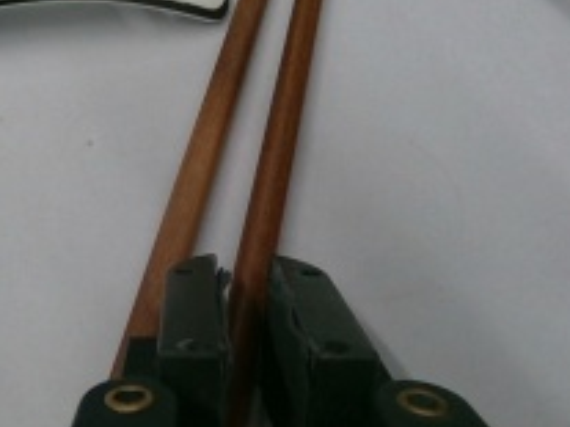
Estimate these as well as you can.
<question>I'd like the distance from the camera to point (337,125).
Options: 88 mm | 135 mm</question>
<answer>135 mm</answer>
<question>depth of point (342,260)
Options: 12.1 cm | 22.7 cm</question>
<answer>12.1 cm</answer>
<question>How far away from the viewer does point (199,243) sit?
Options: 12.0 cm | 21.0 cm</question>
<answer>12.0 cm</answer>
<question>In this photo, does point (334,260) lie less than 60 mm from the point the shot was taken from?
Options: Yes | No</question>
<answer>No</answer>
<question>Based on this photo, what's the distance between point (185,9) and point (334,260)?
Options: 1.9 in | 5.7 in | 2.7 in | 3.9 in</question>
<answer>2.7 in</answer>
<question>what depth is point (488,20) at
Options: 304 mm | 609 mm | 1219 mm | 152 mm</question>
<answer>152 mm</answer>
